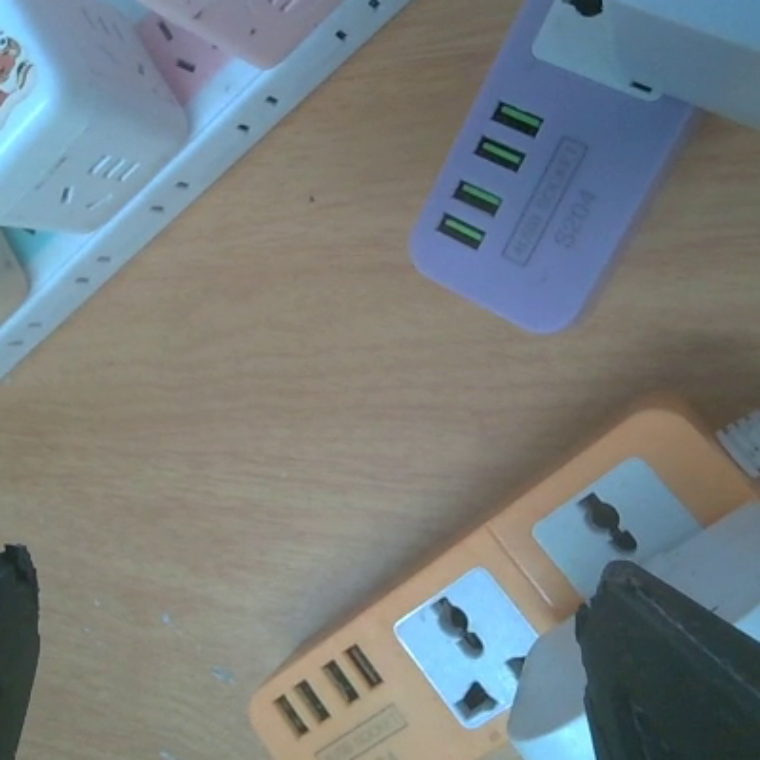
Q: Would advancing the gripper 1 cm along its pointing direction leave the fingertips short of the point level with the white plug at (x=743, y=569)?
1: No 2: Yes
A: 2
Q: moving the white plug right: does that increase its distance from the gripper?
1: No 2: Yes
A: 2
